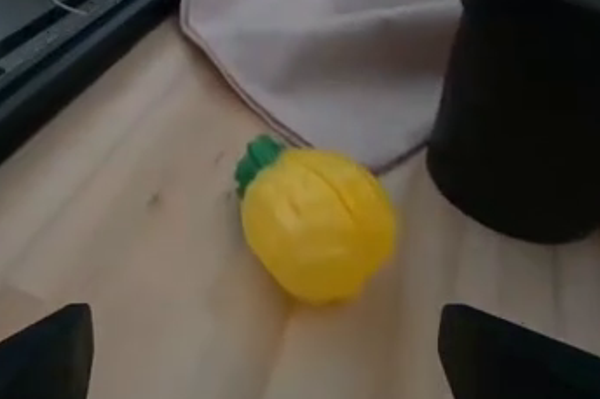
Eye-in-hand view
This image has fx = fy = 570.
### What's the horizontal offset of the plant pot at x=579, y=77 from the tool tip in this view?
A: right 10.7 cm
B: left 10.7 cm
A

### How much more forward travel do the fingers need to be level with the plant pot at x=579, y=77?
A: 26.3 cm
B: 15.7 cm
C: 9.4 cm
C

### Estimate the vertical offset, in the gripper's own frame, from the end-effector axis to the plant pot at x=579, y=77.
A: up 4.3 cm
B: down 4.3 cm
A

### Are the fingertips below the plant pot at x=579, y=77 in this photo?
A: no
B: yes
B

